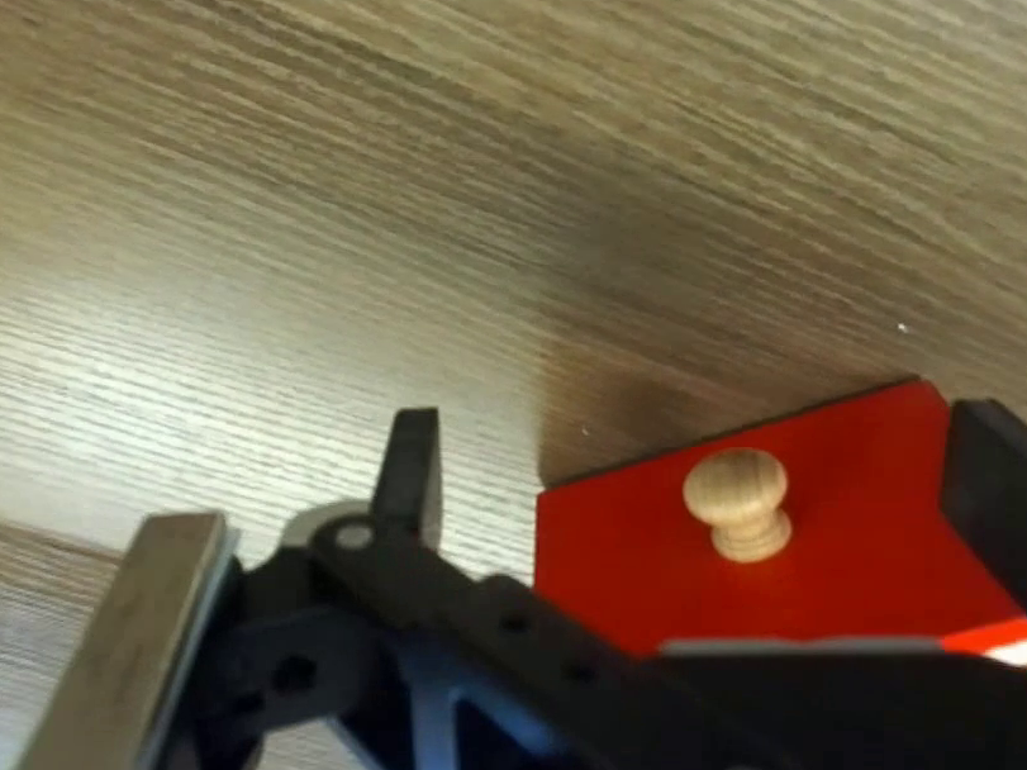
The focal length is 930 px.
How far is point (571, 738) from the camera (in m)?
0.076
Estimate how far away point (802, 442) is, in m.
0.251
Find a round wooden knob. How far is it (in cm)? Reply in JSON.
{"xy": [738, 479], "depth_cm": 21.6}
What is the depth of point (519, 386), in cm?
26.2
